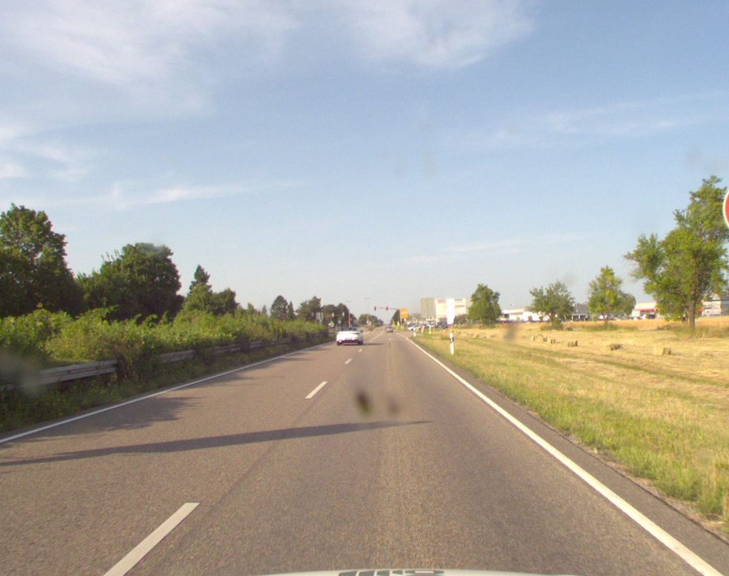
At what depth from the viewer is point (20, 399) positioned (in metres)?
11.5

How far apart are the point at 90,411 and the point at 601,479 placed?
30.5 feet

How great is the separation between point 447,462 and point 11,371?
7.86 meters

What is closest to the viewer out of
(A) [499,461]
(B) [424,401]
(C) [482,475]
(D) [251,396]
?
(C) [482,475]

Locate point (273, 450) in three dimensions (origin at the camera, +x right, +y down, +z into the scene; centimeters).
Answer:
(-110, 198, 803)

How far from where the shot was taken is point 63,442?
8.94 m

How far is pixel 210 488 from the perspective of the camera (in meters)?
6.13

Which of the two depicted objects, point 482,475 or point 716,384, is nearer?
point 482,475

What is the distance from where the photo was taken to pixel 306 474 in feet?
21.9

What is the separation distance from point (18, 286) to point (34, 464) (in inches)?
1726

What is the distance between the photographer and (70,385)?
45.7 ft

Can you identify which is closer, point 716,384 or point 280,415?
point 280,415

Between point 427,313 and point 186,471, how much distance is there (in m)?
61.6

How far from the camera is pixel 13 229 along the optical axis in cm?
4940

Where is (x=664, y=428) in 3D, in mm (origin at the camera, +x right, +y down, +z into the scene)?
(4241, 1964, 9107)

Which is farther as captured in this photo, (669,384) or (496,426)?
(669,384)

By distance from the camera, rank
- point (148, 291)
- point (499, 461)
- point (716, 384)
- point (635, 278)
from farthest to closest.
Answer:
point (148, 291) > point (635, 278) > point (716, 384) > point (499, 461)

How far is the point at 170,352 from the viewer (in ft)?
63.8

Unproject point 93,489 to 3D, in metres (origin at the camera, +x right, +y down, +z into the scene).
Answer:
(-2.56, 1.89, 6.23)

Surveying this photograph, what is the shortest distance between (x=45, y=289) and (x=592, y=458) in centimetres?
4829

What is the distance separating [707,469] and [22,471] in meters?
6.89

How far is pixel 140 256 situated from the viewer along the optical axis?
69761 millimetres

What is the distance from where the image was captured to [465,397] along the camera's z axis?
1314cm
